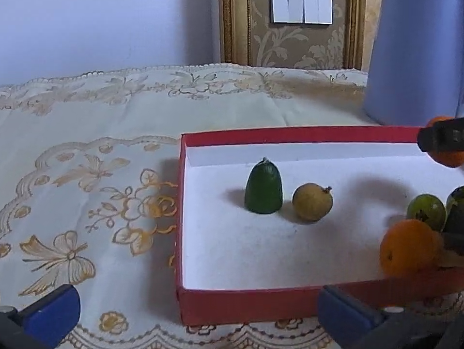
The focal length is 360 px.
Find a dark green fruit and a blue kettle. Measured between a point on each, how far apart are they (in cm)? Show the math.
Dark green fruit: at (264, 183), depth ~ 27.2 cm
Blue kettle: at (423, 58), depth ~ 34.3 cm
Difference in the image plane ~ 26.5 cm
Depth difference = 34.3 - 27.2 = 7.1 cm
Distance = sqrt(difference in the image plane**2 + depth difference**2) = sqrt(26.5**2 + 7.1**2) = 27.4 cm
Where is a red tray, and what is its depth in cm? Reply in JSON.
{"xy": [245, 266], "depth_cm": 23.9}
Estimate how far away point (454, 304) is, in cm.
19.4
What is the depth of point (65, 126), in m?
0.450
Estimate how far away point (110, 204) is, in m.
0.304
